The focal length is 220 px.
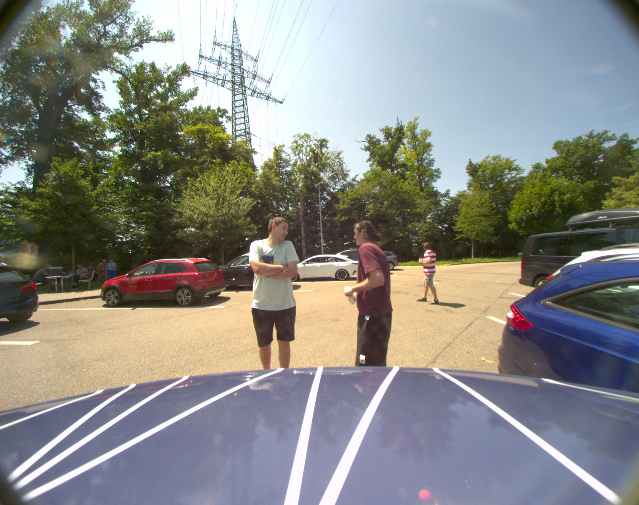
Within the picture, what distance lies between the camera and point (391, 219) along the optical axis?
30.1 meters

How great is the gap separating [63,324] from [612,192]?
28.0 metres

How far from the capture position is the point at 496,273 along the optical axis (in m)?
14.4

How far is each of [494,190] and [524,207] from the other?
51.3ft

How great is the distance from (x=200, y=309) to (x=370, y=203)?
27223 millimetres

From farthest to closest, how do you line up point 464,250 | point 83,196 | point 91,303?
point 464,250, point 83,196, point 91,303

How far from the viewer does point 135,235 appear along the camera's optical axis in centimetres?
1842

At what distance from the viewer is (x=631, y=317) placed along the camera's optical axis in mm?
1215

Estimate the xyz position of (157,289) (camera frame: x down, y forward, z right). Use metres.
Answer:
(1.07, 6.89, -5.01)

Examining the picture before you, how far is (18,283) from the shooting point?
5386mm

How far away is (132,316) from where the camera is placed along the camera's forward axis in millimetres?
6489

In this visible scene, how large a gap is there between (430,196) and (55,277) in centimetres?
3855

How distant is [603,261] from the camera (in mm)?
3394

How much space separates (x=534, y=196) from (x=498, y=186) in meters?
16.1

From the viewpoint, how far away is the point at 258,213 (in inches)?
952

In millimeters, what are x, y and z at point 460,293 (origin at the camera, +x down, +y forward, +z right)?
(1418, 8215, 5111)

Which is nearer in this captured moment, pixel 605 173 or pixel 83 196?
pixel 83 196

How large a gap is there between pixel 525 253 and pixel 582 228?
142 cm

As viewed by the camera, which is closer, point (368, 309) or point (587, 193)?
point (368, 309)

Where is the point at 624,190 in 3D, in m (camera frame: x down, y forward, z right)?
(-4.16, 14.55, 19.68)

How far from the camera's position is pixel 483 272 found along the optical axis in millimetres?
14733

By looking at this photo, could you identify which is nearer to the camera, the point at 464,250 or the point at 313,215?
the point at 313,215

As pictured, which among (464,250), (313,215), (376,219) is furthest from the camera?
(464,250)
